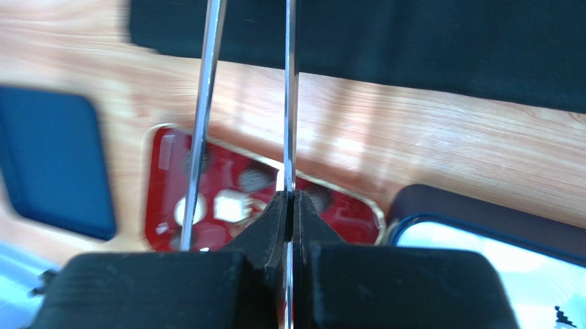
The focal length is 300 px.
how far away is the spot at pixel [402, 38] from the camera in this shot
About 8.3 in

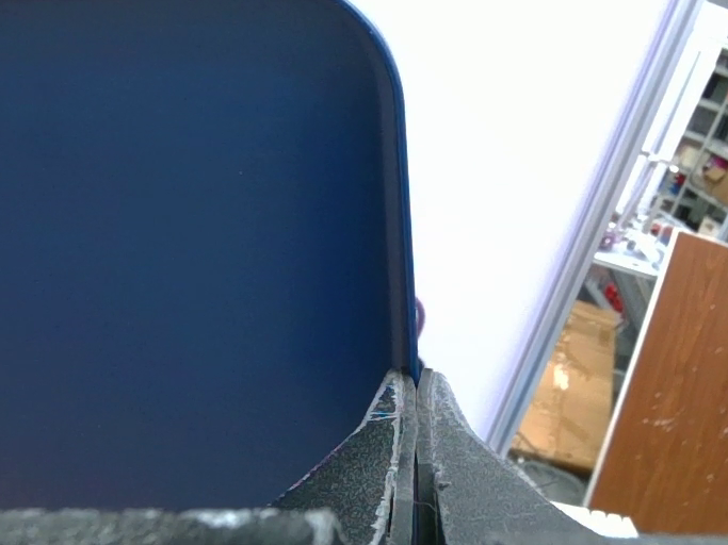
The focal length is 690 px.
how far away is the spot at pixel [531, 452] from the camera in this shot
About 118.6 in

